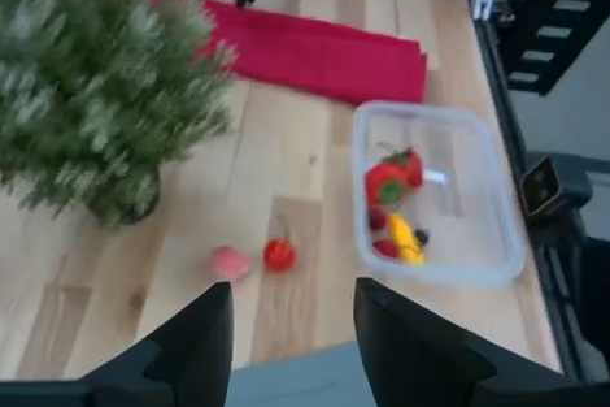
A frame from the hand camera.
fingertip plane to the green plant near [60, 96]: 0.123 metres
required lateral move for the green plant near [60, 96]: Left
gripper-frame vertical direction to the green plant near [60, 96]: Up
